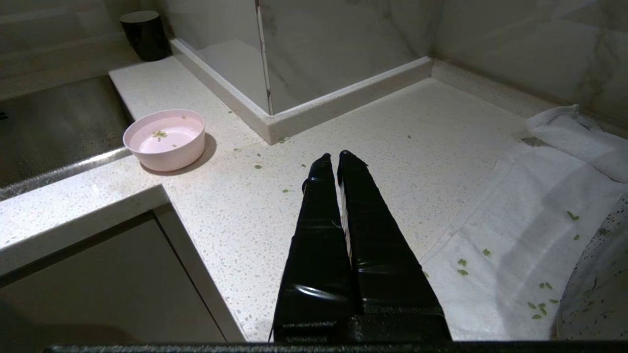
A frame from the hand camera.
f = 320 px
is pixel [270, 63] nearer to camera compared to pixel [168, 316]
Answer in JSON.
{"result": true}

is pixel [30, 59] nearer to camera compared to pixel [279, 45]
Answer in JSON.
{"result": false}

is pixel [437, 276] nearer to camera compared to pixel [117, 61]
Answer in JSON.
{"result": true}

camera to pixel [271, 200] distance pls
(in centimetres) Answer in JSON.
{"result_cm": 43.6}

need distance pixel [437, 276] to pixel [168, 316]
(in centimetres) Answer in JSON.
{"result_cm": 57.9}

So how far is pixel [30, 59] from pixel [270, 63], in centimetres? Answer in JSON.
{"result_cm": 70.0}

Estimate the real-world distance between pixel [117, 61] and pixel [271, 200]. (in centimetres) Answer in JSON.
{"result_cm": 67.0}

